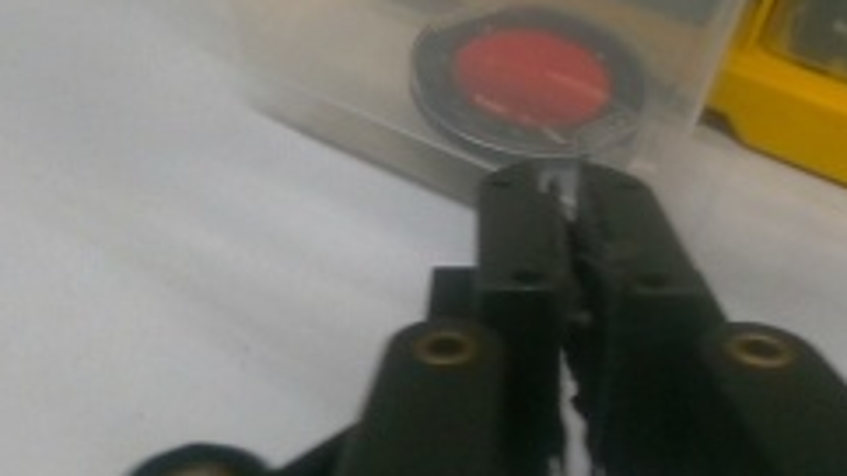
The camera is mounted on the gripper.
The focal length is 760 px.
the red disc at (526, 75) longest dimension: 3.3 cm
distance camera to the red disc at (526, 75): 16.2 cm
